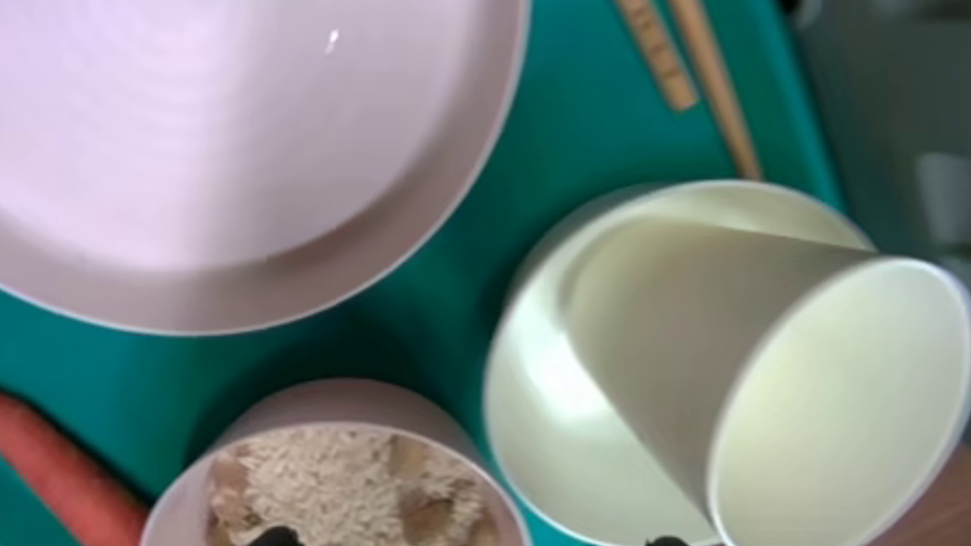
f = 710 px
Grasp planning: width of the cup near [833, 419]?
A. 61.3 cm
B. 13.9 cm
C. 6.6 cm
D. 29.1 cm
C

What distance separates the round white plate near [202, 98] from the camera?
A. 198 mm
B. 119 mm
A

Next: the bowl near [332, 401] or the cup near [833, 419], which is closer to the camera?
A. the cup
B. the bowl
A

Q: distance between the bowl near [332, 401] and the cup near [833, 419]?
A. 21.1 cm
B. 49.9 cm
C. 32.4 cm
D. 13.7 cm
D

